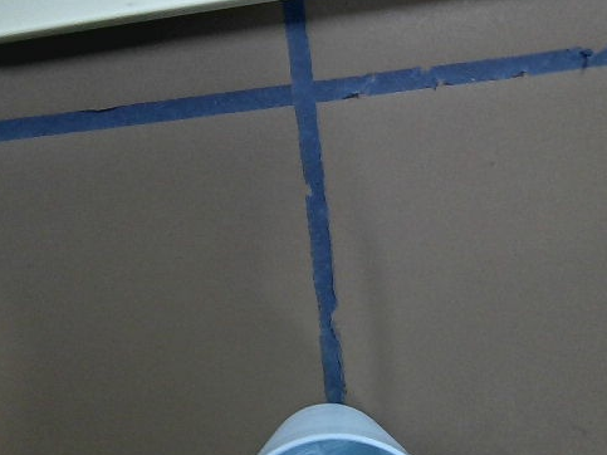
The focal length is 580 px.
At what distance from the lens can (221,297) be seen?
0.26 metres

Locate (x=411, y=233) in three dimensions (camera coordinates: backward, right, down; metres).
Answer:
(-0.265, 0.049, 0.003)

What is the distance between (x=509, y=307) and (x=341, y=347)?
0.08 m

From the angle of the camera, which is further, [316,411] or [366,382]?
[366,382]

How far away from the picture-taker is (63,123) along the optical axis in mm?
269

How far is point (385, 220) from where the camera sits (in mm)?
265

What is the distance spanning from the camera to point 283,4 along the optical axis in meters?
0.27

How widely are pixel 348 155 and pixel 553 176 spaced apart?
0.300ft

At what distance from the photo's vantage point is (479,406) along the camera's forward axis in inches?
10.25

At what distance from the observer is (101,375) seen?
10.36 inches

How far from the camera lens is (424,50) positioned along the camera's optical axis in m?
0.27

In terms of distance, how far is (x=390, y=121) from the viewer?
267 millimetres

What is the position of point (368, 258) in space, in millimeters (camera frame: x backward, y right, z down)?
(-264, 30, 14)

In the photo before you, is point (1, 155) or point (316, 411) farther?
point (1, 155)

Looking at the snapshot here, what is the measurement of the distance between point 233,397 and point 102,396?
61 mm

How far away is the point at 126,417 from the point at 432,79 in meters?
0.21

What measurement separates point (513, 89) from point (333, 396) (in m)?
0.16

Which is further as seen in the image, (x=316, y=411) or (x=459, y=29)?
(x=459, y=29)

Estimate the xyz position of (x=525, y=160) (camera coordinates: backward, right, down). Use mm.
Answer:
(-266, 99, -30)

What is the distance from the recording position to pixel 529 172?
0.871 feet

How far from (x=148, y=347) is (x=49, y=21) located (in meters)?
0.16
